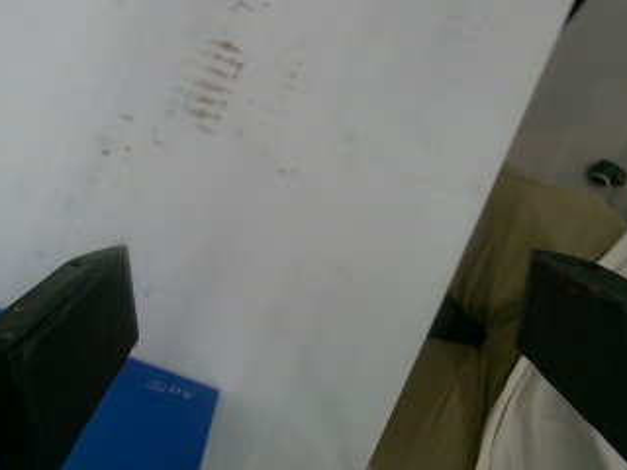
Q: is the box at (x=161, y=412) nearer to camera compared to the surface at (x=290, y=38)
A. No
B. Yes
A: B.
Q: is the surface at (x=359, y=118) nearer to camera compared to the surface at (x=200, y=416)
A. Yes
B. No
A: B.
Q: is the surface at (x=400, y=427) nearer to camera compared to the surface at (x=179, y=202)
A. No
B. Yes
A: A.
Q: Find out if the surface at (x=571, y=443) is farther than 0.25m from the camera
A. Yes
B. No
A: A.
Q: How far away does the surface at (x=410, y=363) sit from the point where this was shot?
A. 0.713m
B. 1.424m
C. 0.357m
A: C.
Q: how far between the surface at (x=400, y=427) and the box at (x=161, y=412)
A. 0.299m
B. 0.209m
A: A.
